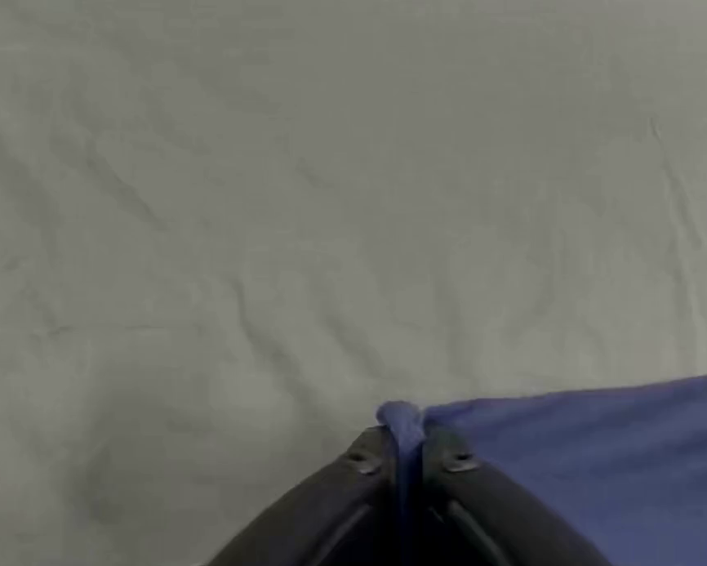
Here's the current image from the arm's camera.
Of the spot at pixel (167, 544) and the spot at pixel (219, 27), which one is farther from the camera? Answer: The spot at pixel (219, 27) is the farther one.
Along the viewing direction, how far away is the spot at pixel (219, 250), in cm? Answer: It's roughly 19.5cm from the lens.
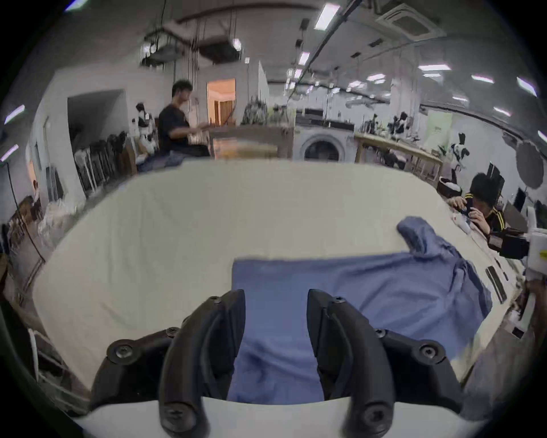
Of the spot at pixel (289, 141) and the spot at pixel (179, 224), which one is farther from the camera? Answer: The spot at pixel (289, 141) is the farther one.
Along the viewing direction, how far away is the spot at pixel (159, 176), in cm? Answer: It's roughly 68.4cm from the lens.
